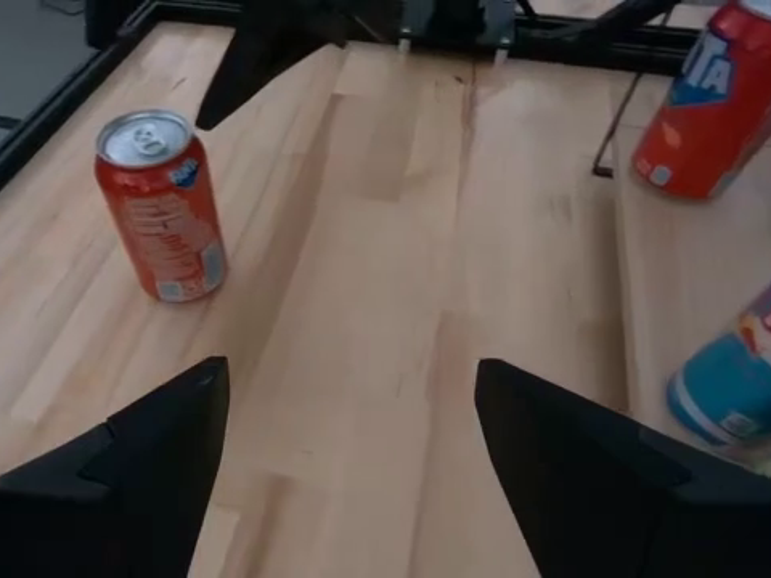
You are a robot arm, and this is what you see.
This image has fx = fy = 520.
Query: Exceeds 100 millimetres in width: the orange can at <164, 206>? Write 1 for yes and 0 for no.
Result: 0
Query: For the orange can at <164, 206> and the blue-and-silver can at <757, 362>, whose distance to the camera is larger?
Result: The orange can
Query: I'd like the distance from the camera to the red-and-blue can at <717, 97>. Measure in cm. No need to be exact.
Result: Approx. 31 centimetres
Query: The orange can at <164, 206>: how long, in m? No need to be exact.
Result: Approx. 0.13 metres
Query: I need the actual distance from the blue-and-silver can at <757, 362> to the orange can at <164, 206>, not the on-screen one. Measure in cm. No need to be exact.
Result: Approx. 29 centimetres
